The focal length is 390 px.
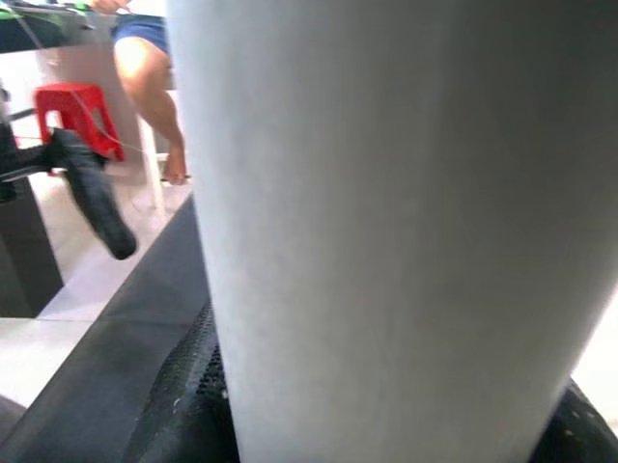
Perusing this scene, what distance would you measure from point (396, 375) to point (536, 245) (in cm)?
2.3

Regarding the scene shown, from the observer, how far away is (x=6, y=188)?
0.653 ft

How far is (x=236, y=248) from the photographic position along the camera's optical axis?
0.161 ft

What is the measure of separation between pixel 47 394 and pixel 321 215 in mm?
180

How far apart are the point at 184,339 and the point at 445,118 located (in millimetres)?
57

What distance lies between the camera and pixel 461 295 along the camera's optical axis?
0.145 ft

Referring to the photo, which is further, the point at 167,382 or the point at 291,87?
the point at 167,382

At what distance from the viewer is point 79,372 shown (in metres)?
0.17

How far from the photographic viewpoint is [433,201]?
0.130 ft

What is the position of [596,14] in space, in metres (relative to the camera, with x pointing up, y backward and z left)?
(0.018, -0.033, -0.024)

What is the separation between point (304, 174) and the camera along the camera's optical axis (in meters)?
0.04

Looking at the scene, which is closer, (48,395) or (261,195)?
(261,195)

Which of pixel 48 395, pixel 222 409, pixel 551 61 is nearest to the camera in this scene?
pixel 551 61

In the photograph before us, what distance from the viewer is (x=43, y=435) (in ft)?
0.49

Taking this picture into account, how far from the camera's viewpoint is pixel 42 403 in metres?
0.16

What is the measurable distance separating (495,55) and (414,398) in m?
0.04

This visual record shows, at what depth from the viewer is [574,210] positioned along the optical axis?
0.04 metres

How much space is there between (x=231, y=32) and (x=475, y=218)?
3.1 centimetres

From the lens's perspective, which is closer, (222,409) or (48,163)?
(222,409)

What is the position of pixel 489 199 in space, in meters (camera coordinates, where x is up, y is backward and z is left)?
(0.003, -0.039, -0.018)

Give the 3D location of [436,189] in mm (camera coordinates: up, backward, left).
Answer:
(4, -39, -13)

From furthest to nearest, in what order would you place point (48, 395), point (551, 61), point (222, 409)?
point (48, 395) → point (222, 409) → point (551, 61)

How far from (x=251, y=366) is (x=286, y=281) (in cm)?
1.7
